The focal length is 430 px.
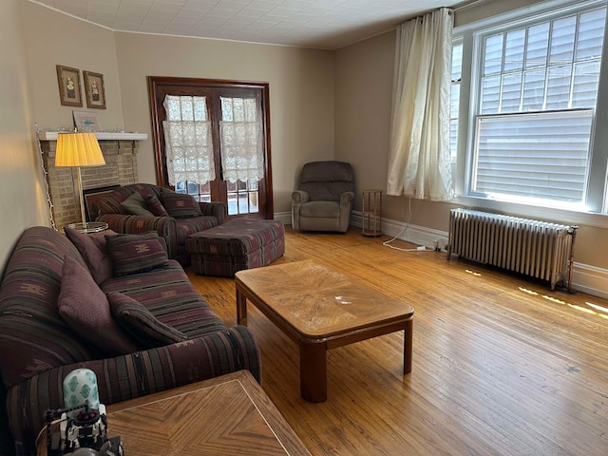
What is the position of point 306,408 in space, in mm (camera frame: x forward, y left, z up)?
(2137, -12, -896)

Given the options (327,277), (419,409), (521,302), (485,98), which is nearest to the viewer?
(419,409)

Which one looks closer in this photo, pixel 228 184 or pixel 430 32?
pixel 430 32

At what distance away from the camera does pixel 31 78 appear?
431cm

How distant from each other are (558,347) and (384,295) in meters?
1.18

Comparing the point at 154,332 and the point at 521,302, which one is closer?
the point at 154,332

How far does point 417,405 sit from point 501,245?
2459 mm

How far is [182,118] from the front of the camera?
19.2 feet

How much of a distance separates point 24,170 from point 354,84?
456cm

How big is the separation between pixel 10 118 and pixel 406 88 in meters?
4.01

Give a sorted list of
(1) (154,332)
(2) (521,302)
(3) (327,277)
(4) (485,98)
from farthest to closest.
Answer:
(4) (485,98) → (2) (521,302) → (3) (327,277) → (1) (154,332)

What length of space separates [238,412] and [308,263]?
198cm

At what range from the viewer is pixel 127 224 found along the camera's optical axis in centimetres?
414

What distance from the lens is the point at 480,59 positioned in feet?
14.6

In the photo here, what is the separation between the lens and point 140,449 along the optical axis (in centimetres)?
109

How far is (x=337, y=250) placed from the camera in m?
5.18

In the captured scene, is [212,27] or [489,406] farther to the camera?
[212,27]

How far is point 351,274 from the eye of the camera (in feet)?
13.9

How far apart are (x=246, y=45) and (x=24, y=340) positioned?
18.1ft

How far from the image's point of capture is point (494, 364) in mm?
2529

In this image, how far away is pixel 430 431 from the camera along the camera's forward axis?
76.7 inches

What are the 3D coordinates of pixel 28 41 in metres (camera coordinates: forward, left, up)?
(4.25, 2.72, 1.84)

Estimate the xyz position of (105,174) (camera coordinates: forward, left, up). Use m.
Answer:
(5.16, 2.37, 0.64)
